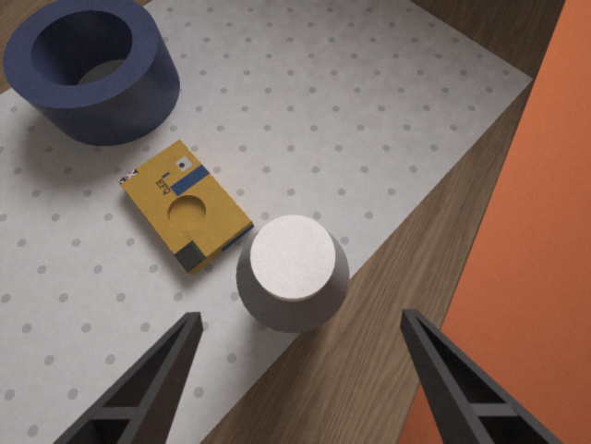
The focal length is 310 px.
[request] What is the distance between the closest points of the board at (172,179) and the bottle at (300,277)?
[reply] Approximately 31mm.
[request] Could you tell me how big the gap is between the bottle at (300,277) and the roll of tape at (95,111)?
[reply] Approximately 158mm.
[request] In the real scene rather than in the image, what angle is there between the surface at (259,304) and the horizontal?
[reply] Approximately 61°.
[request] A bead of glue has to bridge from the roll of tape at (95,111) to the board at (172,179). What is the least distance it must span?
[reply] Approximately 32mm.
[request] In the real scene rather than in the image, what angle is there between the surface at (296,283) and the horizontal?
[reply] Approximately 0°.
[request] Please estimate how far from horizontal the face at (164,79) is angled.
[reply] Approximately 90°.
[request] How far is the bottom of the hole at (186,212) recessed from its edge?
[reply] Approximately 5mm.
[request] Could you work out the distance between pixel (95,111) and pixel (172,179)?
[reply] Approximately 71mm.
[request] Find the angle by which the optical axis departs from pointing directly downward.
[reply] Approximately 19°.
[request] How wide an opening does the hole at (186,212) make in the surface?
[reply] Approximately 29mm.
